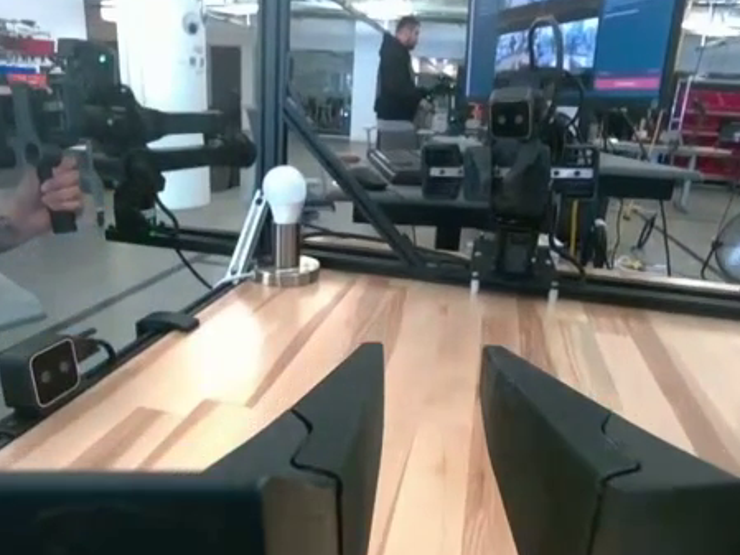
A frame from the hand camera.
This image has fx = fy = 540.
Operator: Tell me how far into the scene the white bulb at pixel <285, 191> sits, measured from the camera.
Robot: Depth: 72.1 cm.
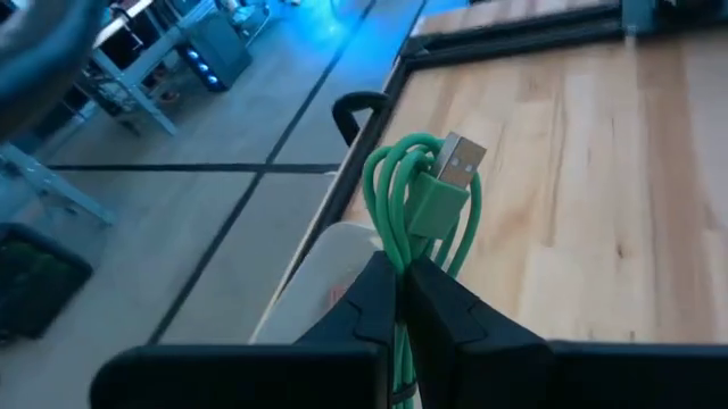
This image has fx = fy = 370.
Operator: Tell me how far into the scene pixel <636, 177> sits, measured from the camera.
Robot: Depth: 35.6 cm.
